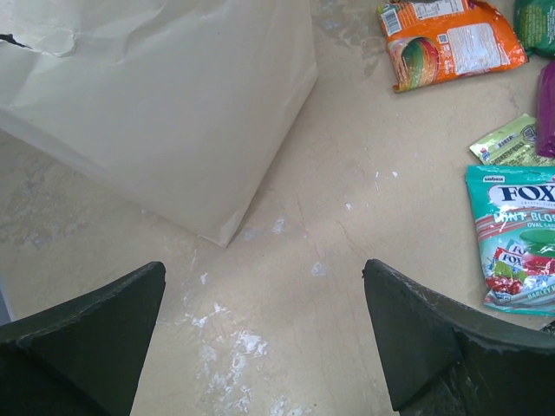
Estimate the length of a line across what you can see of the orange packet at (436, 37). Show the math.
Physical span ~ 15.7 cm
Edges: (387, 48), (508, 23)
Apparent span = sqrt((508 - 387)**2 + (48 - 23)**2) = 124 px
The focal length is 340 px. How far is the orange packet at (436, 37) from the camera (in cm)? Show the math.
Distance = focal length * physical span / apparent span = 340 * 15.7 / 124 = 43.0 cm
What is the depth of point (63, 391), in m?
0.078
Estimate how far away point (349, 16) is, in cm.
47.7
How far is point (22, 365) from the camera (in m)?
0.066
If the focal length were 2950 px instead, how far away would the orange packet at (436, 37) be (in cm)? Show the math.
Distance = focal length * physical span / apparent span = 2950 * 15.7 / 124 = 373.5 cm
